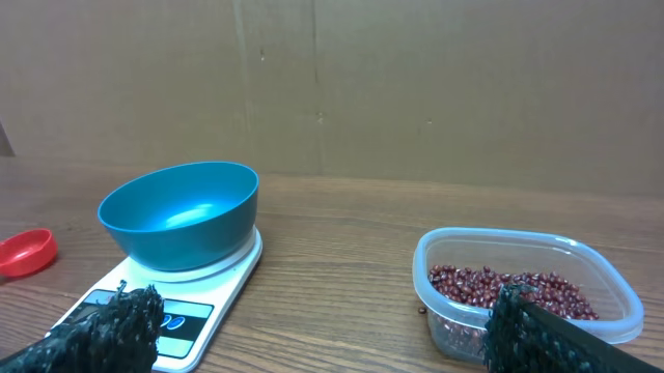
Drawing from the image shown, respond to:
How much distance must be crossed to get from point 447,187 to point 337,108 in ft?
0.778

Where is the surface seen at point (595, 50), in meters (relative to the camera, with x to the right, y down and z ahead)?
(0.373, -0.189, 0.469)

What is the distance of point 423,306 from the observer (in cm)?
33.8

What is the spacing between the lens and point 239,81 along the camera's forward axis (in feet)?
2.028

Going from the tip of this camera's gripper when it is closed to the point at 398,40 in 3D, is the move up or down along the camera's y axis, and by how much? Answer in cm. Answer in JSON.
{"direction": "up", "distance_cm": 26.0}

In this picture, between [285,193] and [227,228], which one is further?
[285,193]

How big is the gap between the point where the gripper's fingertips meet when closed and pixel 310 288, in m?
0.289

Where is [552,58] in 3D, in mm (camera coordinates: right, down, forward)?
(325, -184, 486)

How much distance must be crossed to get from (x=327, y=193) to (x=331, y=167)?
7.7 centimetres

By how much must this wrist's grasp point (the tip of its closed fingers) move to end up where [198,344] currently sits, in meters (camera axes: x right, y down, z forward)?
(-0.113, 0.104, 0.196)

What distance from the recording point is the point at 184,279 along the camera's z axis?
342mm

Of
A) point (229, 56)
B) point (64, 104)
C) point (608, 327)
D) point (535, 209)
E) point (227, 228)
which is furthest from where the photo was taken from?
point (64, 104)

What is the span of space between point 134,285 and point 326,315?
204 millimetres

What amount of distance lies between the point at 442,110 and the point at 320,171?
0.247 metres

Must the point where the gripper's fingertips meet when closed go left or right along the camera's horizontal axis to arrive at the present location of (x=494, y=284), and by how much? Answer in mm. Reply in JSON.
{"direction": "right", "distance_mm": 151}

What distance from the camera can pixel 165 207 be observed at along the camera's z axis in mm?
430

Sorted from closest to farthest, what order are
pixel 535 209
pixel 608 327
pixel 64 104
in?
1. pixel 608 327
2. pixel 535 209
3. pixel 64 104

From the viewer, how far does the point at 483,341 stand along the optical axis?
25.2cm

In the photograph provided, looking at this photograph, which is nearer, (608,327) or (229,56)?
(608,327)

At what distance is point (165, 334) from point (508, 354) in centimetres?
30.2

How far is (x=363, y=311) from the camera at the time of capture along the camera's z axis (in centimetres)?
33.9

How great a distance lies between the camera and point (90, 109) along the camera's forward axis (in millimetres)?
728

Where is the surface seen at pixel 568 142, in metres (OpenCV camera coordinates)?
(0.375, -0.066, 0.525)

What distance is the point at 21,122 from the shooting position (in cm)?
79.6

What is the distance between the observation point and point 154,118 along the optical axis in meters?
0.697

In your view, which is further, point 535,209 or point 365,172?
point 365,172

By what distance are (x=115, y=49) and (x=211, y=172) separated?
41.7 centimetres
